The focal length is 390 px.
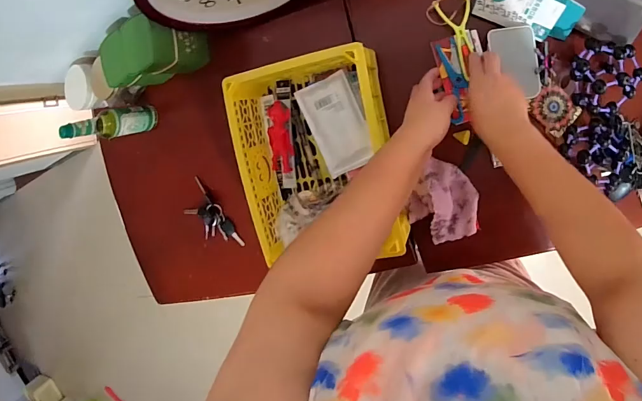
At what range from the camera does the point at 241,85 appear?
560 millimetres

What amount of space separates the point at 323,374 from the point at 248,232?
47.7 centimetres

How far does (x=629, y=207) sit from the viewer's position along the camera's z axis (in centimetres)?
51.1

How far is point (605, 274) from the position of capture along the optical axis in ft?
1.000

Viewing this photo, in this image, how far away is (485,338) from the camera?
11.01 inches

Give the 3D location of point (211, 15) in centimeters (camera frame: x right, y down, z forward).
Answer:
(-19.7, -28.0, 56.9)

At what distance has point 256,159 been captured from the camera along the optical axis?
2.040 ft

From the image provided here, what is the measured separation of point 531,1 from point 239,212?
0.608 meters

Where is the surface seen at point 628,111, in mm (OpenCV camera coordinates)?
(489, -136, 474)

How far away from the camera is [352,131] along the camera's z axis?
0.589 meters

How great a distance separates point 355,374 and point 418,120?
30.6 centimetres

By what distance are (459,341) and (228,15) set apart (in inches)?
22.44

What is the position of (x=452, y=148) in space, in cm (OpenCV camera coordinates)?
(19.9, -7.9, 56.8)

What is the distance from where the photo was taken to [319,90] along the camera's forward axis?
59.1 cm

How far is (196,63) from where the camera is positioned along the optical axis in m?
0.639

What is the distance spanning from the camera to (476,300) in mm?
342

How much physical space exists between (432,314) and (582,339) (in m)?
0.133
